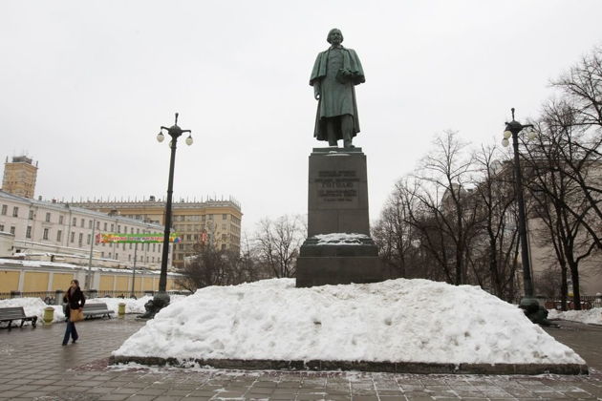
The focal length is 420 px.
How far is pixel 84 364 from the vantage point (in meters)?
7.49

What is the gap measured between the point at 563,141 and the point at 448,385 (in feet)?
58.3

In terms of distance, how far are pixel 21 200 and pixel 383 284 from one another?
76917 millimetres

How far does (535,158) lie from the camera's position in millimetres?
21422

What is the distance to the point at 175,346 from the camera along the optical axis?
7.18 m

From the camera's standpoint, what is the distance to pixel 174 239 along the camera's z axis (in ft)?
164

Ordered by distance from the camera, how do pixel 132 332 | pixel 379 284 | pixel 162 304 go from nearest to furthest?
1. pixel 379 284
2. pixel 132 332
3. pixel 162 304

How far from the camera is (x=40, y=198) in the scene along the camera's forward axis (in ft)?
256

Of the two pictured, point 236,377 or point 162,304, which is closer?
point 236,377

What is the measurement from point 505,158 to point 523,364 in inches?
848

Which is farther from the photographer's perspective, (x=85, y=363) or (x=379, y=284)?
(x=379, y=284)

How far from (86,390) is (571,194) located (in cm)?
2310

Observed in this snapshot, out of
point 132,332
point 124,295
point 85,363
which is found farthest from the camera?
point 124,295

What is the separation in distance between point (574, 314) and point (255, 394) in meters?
20.8

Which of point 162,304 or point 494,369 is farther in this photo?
point 162,304

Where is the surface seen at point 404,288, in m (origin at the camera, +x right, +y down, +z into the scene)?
(2.19, 1.86, 8.82)

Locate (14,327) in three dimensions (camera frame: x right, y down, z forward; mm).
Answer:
(-9896, 4378, 14461)

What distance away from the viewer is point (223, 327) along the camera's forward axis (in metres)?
7.55

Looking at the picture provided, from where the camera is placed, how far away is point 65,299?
10516 millimetres

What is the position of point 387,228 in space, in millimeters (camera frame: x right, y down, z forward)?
(8123, 2648, 39281)

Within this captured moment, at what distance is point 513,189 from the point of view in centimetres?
2400

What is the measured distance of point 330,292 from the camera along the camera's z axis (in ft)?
28.7

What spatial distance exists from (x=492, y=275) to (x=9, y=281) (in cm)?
3272
